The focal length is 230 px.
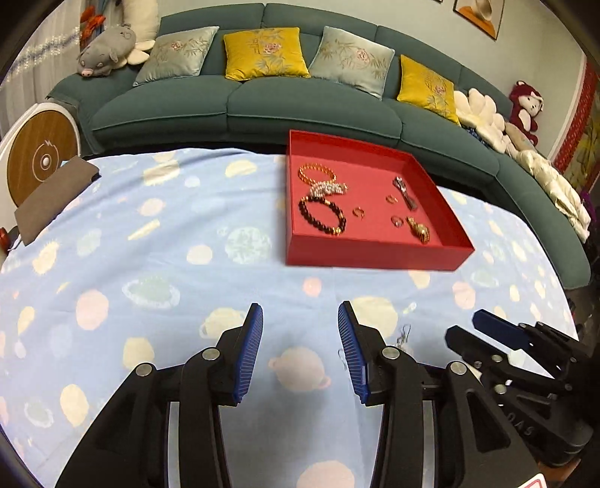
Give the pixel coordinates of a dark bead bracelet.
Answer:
(321, 216)

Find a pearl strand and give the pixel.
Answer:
(328, 189)

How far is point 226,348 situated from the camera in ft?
0.280

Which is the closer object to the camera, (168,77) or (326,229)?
(326,229)

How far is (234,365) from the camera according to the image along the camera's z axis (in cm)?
7.6

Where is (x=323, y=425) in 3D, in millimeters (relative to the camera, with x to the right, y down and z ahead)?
(18, 140, 150)

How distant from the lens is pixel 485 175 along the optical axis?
897mm

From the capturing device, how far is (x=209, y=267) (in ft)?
0.743

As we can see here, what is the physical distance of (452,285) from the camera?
0.262 metres

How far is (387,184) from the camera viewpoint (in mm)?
381

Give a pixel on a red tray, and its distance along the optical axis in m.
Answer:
(375,257), 0.238 m

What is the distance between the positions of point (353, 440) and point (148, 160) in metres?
0.476

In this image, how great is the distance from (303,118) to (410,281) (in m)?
0.739

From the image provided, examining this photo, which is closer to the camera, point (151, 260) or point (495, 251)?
point (151, 260)

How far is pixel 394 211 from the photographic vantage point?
0.336 metres

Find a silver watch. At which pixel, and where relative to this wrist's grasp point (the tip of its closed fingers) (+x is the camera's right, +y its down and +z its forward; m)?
(404, 192), offset (0.182, -0.141, 0.242)

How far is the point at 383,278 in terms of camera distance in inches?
9.85

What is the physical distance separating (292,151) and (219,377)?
1.243 ft

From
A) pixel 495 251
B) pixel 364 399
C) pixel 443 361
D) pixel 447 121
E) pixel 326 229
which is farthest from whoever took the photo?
pixel 447 121

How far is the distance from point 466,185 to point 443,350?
47.72 inches

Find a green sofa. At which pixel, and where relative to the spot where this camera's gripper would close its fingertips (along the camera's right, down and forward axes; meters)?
(300,113), offset (-0.003, -0.546, 0.617)

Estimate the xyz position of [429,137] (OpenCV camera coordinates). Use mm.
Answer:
(556, -497, 812)

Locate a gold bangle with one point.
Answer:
(317, 173)
